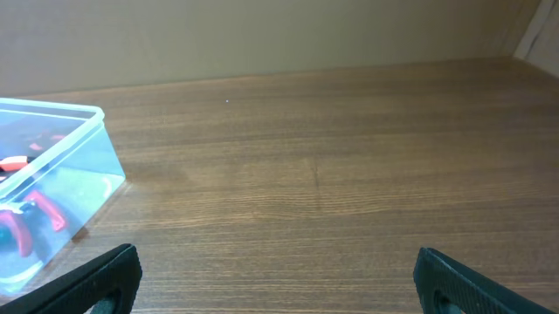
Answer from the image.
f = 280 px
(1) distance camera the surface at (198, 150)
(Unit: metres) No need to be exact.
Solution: Depth: 0.41 m.
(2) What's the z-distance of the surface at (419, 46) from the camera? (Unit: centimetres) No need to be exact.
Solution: Roughly 59 cm.
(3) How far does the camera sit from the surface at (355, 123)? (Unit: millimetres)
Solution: Maybe 444 mm.
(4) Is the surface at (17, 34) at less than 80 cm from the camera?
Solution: yes
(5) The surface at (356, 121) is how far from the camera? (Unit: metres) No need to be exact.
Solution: Looks like 0.45 m.
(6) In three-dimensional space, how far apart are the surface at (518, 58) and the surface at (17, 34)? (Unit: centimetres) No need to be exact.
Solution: Estimated: 101 cm.
